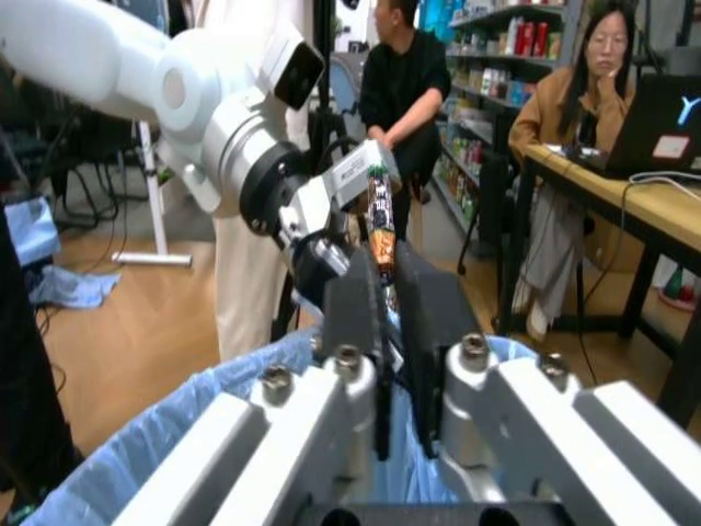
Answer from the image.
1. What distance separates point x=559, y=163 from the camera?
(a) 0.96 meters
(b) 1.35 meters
b
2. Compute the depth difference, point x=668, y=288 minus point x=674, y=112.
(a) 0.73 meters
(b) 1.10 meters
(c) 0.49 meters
b
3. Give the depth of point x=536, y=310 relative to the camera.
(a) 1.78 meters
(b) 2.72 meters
a
